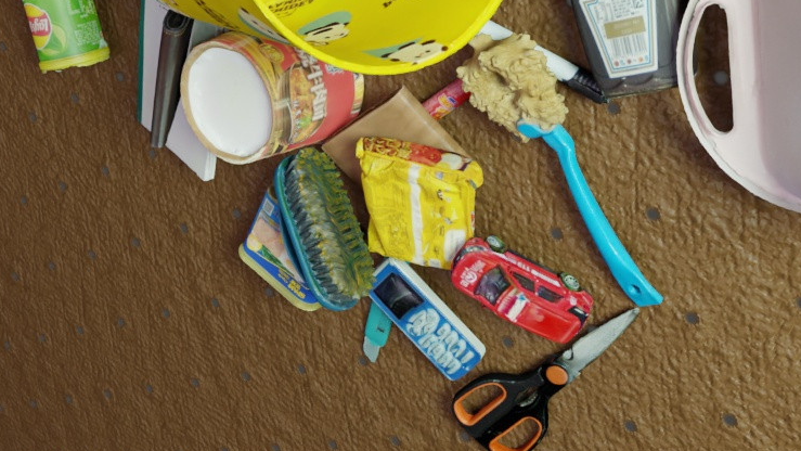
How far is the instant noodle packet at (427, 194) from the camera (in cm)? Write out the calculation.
Opposite edges: (418, 143), (418, 265)
True span across the line of sight ≈ 10.3 cm
Apparent span = 265 − 143 = 122 px
Focal length ≈ 990 px
Distance from the camera = focal length × true span / apparent span = 990 × 10.3 / 122 = 83.6 cm
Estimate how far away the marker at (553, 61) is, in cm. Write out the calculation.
Opposite edges: (482, 27), (606, 98)
True span across the line of sight ≈ 11.1 cm
Apparent span = √((606 − 482)² + (98 − 27)²) = 143 px
Distance from the camera = focal length × true span / apparent span = 990 × 11.1 / 143 = 76.8 cm
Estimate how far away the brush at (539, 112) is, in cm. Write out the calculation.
Opposite edges: (510, 32), (637, 305)
True span across the line of sight ≈ 23.3 cm
Apparent span = √((637 − 510)² + (305 − 32)²) = 301 px
Distance from the camera = focal length × true span / apparent span = 990 × 23.3 / 301 = 76.6 cm
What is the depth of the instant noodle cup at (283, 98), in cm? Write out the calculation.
Opposite edges: (180, 98), (363, 97)
True span across the line of sight ≈ 16.2 cm
Apparent span = √((363 − 180)² + (98 − 97)²) = 183 px
Distance from the camera = focal length × true span / apparent span = 990 × 16.2 / 183 = 87.6 cm
